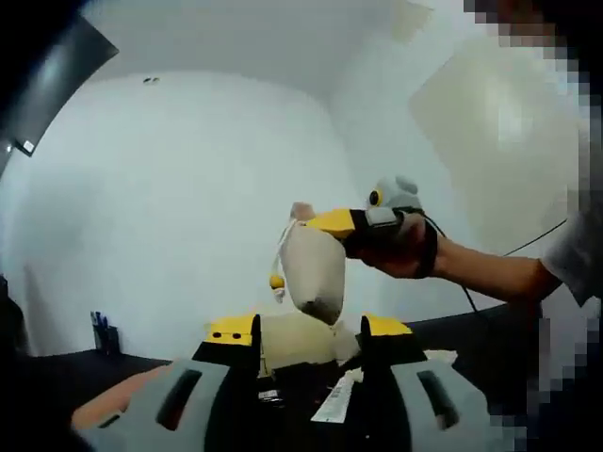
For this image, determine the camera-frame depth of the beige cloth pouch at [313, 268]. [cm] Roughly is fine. 16 centimetres.
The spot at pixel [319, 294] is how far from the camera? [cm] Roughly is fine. 15 centimetres.
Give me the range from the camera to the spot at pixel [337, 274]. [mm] 178 millimetres.
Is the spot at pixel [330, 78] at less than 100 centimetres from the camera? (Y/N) N.
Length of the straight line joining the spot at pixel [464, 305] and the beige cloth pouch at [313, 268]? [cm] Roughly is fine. 67 centimetres.
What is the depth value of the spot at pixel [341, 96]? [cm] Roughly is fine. 117 centimetres.
